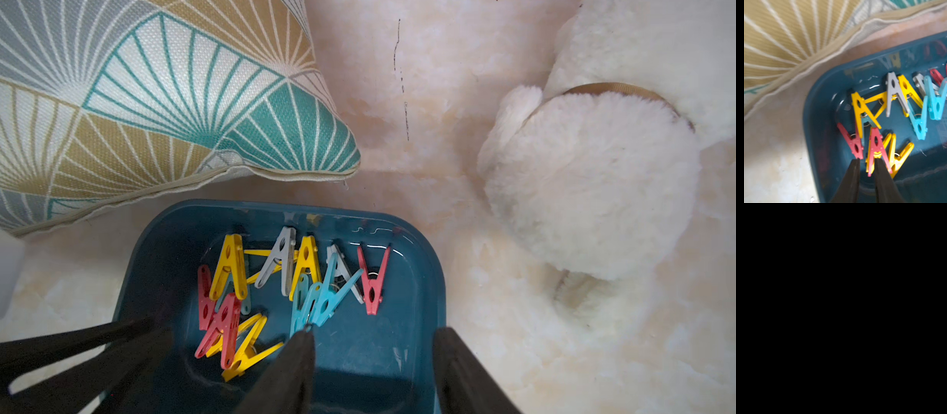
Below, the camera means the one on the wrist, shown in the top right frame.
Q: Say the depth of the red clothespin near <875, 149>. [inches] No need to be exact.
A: 5 in
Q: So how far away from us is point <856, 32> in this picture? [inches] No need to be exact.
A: 4 in
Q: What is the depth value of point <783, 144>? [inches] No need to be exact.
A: 8 in
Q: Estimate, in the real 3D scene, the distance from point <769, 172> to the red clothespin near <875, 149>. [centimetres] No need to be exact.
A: 16 cm
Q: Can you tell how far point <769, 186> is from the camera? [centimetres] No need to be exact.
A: 19 cm
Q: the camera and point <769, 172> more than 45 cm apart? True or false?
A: False
